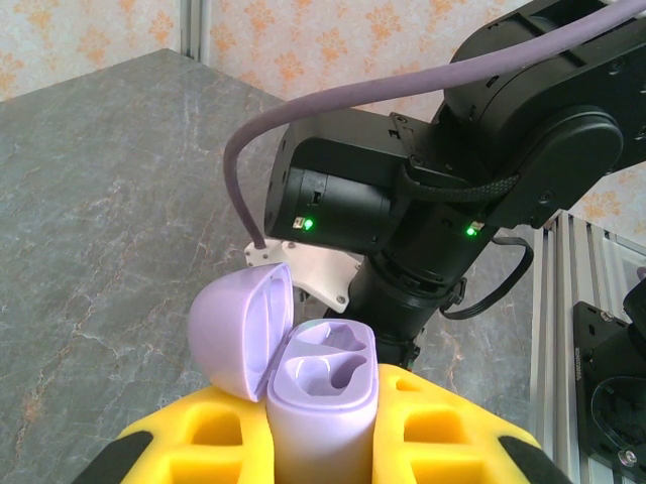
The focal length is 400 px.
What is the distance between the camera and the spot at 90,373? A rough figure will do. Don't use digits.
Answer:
thirty centimetres
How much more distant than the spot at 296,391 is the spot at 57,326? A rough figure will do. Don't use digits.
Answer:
twenty-five centimetres
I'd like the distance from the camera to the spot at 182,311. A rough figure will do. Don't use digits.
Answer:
thirty-six centimetres
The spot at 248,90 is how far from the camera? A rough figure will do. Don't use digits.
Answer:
sixty-eight centimetres
